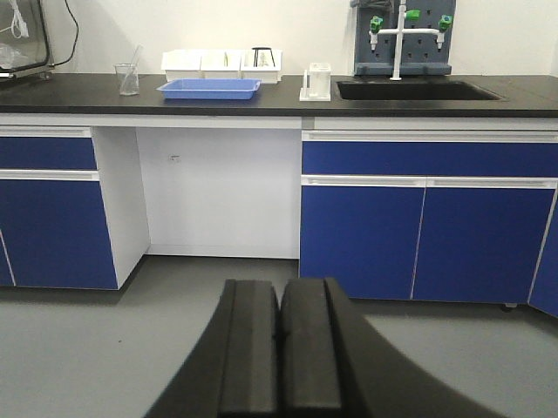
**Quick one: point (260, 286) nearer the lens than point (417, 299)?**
yep

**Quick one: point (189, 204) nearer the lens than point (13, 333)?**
nope

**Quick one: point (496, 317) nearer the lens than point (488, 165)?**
nope

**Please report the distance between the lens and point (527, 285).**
Roughly 1.45 meters from the viewpoint.

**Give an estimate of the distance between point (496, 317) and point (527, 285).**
Somewhere around 0.16 meters.

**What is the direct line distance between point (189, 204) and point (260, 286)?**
Approximately 1.76 meters.

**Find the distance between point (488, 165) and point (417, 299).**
0.52 meters or so.

